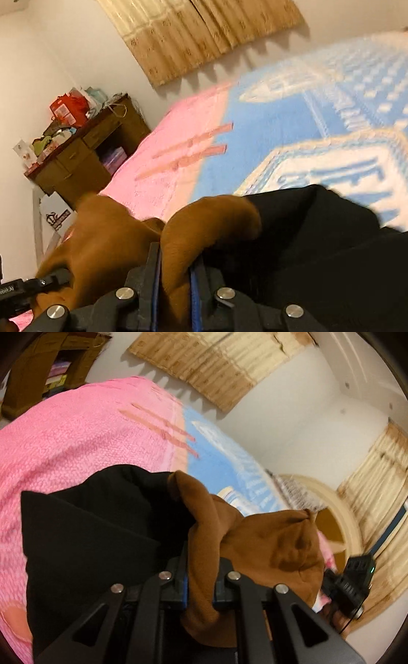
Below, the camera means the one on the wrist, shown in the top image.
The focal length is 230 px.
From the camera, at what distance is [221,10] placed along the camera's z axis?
1383 mm

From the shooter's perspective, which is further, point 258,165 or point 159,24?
point 159,24

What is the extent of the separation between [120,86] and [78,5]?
970 mm

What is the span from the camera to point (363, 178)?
240 millimetres

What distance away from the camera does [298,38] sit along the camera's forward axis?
1.41 m

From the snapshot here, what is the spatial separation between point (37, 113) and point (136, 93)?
95.3 cm

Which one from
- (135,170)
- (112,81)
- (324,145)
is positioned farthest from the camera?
(112,81)

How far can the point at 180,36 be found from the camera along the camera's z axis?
1.57m

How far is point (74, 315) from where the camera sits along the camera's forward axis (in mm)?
58

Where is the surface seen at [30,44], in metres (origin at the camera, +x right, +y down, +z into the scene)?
(-1.710, -1.348, 1.594)

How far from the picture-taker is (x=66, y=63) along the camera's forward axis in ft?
6.29

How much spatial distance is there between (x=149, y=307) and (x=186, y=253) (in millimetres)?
32

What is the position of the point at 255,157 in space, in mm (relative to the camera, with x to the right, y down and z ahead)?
(92, -17, 403)

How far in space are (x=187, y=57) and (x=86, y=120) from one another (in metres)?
1.05

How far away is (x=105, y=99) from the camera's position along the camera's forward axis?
2.07 m

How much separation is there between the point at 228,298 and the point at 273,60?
181.1 centimetres

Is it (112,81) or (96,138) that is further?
(112,81)

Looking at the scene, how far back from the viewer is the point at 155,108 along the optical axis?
6.808 feet

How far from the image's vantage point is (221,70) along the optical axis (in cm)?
172.7

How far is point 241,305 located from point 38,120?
2.20 metres

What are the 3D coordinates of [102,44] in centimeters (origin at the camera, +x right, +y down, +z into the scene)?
(-88.0, -116.2, 174.4)

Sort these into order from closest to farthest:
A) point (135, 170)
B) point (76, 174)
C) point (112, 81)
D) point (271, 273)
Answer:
point (271, 273)
point (135, 170)
point (76, 174)
point (112, 81)

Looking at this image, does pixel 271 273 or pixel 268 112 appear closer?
pixel 271 273
